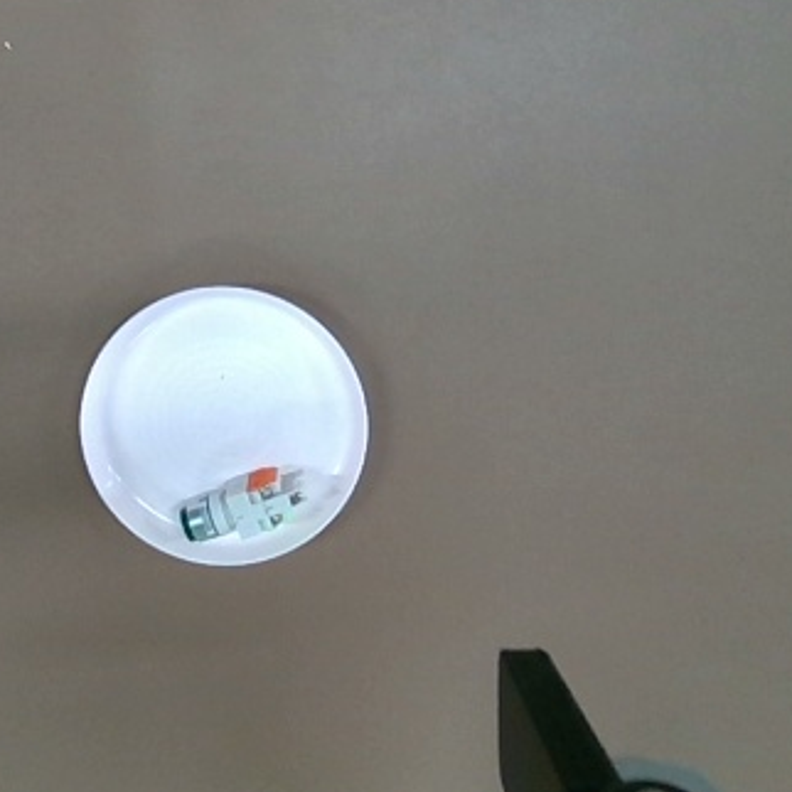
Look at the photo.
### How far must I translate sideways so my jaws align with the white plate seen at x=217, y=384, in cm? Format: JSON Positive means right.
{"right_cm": -2.6}

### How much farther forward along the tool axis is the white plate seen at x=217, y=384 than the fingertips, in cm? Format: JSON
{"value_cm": 44.7}

